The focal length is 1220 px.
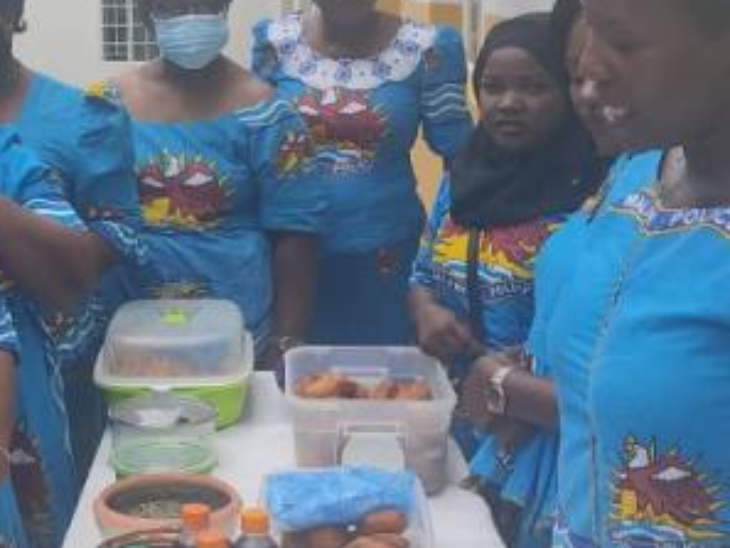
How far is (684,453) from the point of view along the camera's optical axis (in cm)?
148

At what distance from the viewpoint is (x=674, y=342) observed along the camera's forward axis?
1468 mm

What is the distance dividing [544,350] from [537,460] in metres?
0.32

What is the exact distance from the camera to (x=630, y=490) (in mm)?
1550

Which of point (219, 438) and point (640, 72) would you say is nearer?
point (640, 72)

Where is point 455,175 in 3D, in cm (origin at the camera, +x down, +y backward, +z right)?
(-23, -289, 20)

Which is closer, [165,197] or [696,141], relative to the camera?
[696,141]

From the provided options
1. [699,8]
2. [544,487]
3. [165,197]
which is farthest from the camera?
[165,197]

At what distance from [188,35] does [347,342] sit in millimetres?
1130

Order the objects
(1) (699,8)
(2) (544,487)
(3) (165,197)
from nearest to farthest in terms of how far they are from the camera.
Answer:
(1) (699,8) → (2) (544,487) → (3) (165,197)

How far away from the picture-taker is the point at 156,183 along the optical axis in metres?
3.52

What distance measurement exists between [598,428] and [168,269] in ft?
7.05

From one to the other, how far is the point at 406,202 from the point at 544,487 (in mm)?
1640

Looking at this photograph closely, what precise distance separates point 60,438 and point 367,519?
116cm

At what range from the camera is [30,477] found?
2.82 metres

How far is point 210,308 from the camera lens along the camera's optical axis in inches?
130

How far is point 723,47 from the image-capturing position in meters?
1.48

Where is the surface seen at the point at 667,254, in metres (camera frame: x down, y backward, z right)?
(-0.02, -1.52, 0.35)

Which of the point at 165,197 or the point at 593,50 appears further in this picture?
the point at 165,197

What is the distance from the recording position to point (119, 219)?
3.28 metres

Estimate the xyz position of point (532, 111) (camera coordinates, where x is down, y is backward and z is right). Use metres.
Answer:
(-0.36, -2.78, 0.36)

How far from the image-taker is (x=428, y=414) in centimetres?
254

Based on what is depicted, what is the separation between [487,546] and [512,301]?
649 millimetres
